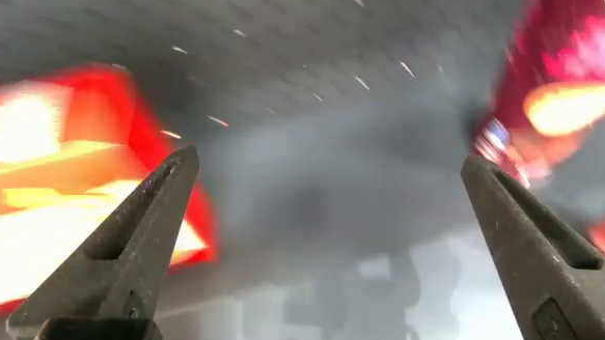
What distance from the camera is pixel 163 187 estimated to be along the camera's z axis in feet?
0.335

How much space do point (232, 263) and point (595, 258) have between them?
8.83 inches

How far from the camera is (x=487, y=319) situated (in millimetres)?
222

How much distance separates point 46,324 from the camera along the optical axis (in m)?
0.062

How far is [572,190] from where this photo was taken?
0.907ft

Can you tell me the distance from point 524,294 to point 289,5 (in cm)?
25.1

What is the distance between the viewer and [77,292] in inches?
2.74

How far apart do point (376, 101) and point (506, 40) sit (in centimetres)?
13.6

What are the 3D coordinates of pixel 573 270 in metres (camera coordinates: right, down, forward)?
(0.061, 0.022, 0.075)

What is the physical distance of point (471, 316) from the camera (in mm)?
223

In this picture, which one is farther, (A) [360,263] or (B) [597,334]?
(A) [360,263]

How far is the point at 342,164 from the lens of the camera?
0.996ft

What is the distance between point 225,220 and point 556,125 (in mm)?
247

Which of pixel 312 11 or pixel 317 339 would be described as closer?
pixel 317 339

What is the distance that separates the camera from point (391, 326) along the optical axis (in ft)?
0.732

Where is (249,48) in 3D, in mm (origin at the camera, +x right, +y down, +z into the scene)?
(-43, -99, 278)

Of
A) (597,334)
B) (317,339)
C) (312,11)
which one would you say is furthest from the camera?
(312,11)
